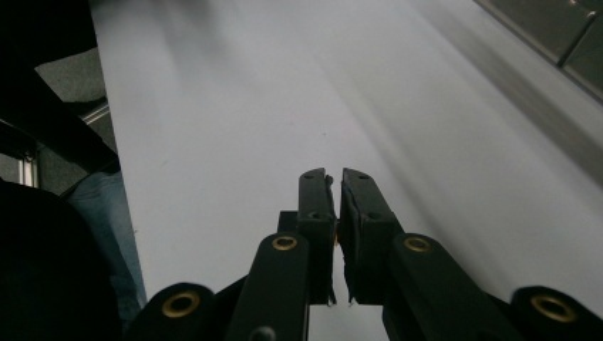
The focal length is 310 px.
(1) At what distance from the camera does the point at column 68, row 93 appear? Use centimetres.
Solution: 142.8 centimetres
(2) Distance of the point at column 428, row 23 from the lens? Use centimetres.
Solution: 18.9 centimetres
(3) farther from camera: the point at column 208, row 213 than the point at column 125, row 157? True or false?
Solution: false
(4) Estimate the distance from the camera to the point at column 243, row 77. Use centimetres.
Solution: 21.3 centimetres
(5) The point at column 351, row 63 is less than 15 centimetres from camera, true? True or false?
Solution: false
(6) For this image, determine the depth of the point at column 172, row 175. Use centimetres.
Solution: 19.9 centimetres
